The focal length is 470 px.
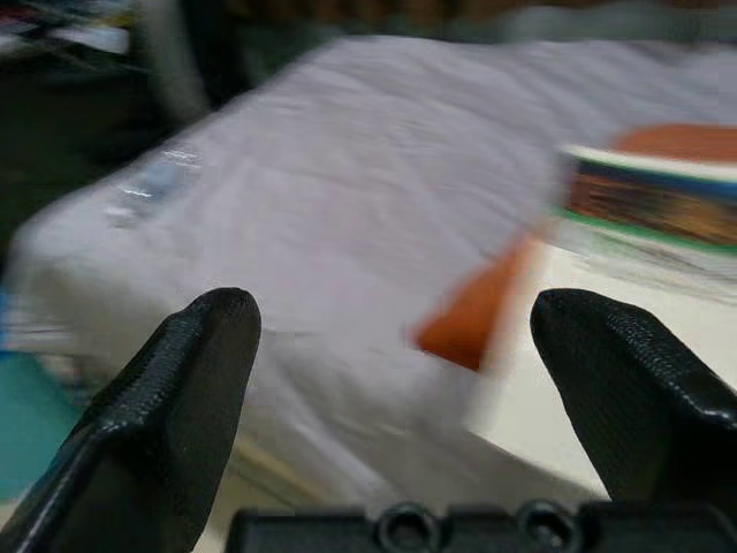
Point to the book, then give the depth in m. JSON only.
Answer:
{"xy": [645, 207], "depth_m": 0.318}

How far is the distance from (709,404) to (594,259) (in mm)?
248

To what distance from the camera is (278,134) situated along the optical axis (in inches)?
33.81

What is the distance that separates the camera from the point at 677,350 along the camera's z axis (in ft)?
0.227

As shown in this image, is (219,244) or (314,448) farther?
(219,244)

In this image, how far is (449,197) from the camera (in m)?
0.625

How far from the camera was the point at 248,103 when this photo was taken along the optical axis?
983mm

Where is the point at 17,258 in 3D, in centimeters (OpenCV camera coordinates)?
(-55.2, -1.9, 73.7)

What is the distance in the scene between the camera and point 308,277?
0.540 meters

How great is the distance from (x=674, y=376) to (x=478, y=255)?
1.530 ft

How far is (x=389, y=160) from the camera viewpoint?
2.409 feet

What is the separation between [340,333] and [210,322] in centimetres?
39.4

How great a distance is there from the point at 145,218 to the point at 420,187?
1.321 feet

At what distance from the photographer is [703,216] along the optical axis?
30.7 centimetres

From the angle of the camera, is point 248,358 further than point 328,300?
No

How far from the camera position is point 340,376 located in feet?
1.478

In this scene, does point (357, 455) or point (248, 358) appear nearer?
point (248, 358)

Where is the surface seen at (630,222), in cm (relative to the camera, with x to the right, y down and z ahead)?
(17.5, -3.2, 30.9)
